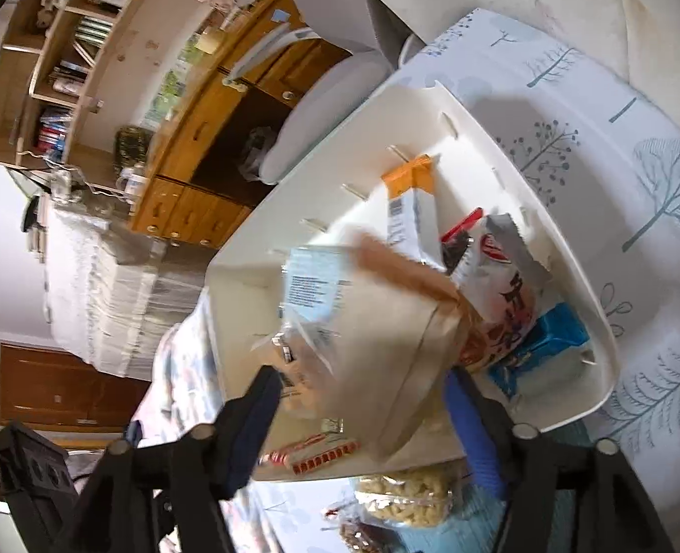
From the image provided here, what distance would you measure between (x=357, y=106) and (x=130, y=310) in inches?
66.27

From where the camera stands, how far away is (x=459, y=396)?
0.312ft

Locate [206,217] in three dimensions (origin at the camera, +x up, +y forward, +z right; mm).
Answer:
(279, 1321, -622)

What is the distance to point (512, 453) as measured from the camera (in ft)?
0.21

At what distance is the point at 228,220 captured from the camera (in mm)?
1386

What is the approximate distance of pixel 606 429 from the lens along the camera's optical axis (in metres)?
0.13

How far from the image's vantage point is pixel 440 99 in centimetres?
20.2

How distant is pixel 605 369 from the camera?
0.09m

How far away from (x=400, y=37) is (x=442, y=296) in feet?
1.51

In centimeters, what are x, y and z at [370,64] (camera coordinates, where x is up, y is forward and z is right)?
(29.0, 34.6, 3.5)

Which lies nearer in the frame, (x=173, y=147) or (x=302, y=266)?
(x=302, y=266)

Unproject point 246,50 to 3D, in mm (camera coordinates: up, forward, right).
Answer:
(738, 773, -318)

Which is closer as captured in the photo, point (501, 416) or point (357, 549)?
point (501, 416)

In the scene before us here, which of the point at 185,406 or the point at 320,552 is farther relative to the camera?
the point at 185,406

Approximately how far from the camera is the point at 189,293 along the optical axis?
1518 millimetres

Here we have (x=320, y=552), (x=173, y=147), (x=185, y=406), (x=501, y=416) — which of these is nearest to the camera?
(x=501, y=416)

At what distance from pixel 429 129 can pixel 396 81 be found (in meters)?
0.13

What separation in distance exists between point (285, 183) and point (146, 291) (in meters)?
1.48

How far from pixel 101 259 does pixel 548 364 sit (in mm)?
1687

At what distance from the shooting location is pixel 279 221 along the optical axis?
31.0 centimetres

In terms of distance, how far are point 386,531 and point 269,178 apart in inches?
18.01

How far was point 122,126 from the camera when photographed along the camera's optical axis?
1.17m

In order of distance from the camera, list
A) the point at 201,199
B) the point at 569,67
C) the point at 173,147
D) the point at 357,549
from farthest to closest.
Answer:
the point at 201,199 → the point at 173,147 → the point at 357,549 → the point at 569,67
